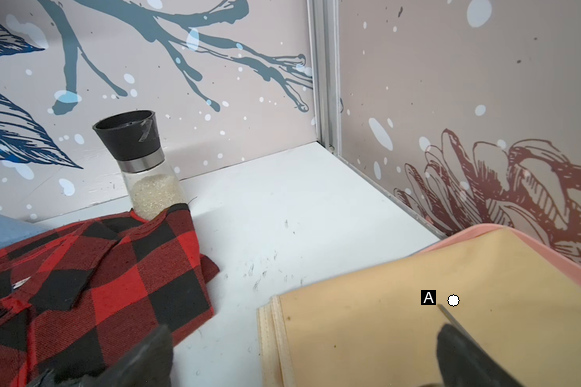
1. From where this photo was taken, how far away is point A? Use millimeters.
222 mm
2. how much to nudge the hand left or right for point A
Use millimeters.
128 mm right
